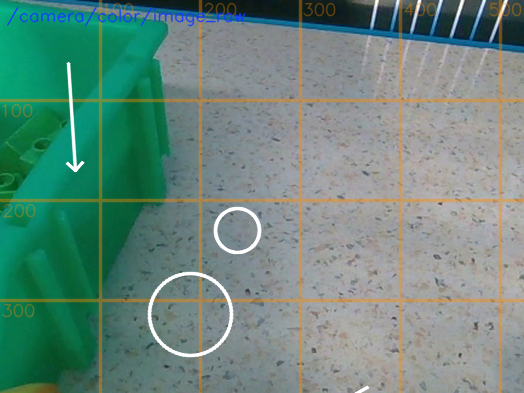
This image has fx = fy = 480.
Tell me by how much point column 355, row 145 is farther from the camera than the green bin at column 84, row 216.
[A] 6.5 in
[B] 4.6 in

[B]

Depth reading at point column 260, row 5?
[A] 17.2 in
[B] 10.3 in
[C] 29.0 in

[A]

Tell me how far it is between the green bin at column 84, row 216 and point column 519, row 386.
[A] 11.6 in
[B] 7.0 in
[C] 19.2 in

[B]

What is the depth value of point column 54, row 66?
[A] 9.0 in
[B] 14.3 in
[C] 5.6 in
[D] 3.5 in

[A]

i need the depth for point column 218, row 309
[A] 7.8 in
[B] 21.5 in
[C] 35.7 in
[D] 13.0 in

[A]

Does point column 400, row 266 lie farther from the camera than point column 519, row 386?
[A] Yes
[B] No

[A]

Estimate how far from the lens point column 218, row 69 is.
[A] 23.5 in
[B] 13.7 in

[B]

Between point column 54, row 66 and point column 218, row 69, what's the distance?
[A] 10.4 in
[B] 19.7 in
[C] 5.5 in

[C]

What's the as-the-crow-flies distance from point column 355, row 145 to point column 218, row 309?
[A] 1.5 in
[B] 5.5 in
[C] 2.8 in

[B]

